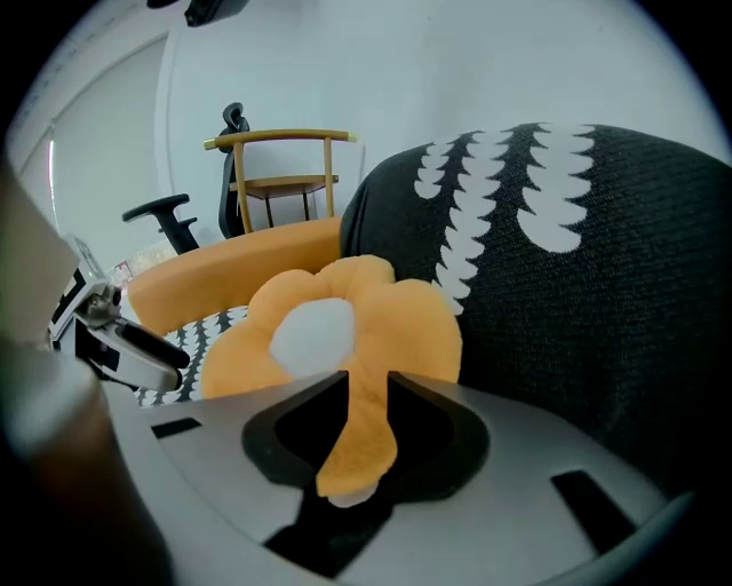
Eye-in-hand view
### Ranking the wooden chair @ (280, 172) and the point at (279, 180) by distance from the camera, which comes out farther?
The wooden chair @ (280, 172), I'd say.

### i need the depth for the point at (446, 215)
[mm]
The camera is 148 mm from the point at (446, 215).

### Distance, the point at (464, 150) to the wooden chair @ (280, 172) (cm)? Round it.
Straight line: 112 cm.

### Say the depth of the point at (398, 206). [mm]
About 211 mm from the camera.

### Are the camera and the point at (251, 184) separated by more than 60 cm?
no

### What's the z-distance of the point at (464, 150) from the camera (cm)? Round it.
About 12 cm from the camera.

